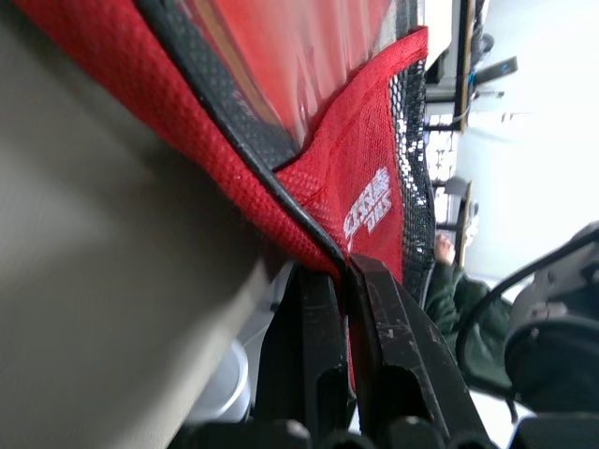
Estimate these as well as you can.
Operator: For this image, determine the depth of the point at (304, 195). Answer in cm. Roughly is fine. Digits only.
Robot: 8
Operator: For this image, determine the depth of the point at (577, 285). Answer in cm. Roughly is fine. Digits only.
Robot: 18
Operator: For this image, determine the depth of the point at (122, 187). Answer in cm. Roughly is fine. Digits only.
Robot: 7
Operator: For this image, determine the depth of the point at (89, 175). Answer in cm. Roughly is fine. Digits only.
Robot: 7
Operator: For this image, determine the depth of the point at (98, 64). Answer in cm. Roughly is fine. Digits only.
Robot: 6
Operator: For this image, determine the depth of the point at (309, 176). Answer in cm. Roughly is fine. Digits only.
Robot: 8
